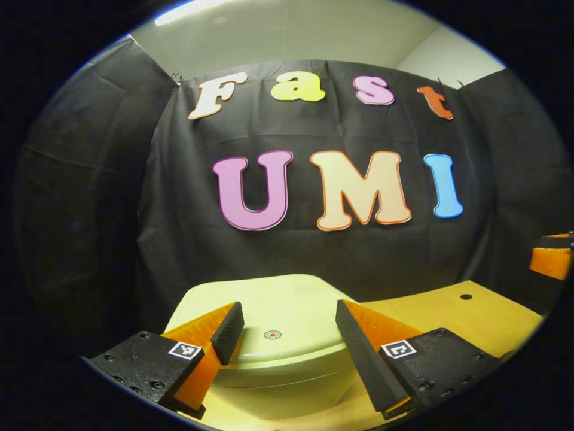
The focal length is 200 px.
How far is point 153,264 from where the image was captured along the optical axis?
0.651m

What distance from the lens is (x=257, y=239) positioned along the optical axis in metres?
0.662

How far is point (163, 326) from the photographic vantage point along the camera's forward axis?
60.7 centimetres

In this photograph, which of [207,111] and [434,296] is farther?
[207,111]

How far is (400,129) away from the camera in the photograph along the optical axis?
1.938 feet

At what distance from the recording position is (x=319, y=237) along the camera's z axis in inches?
24.73

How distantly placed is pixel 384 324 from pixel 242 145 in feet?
2.355

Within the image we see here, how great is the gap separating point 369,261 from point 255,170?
0.542m

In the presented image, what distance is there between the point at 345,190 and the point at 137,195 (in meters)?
0.817

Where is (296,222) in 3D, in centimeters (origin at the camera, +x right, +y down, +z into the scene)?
(3.3, 2.6, 63.6)

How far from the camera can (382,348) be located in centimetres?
6.0

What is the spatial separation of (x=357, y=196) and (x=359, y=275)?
314mm

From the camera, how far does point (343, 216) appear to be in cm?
61.2

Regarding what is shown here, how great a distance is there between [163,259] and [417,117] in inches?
50.39

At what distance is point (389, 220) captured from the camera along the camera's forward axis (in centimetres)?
59.4

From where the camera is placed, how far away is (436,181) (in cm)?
55.8

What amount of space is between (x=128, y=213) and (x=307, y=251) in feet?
2.340

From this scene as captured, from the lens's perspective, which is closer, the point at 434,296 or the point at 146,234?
the point at 434,296

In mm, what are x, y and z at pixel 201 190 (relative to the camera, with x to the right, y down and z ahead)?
(-334, -111, 691)

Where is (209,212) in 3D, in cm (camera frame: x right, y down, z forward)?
(-29.6, -1.3, 68.8)

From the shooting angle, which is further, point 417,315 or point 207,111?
point 207,111
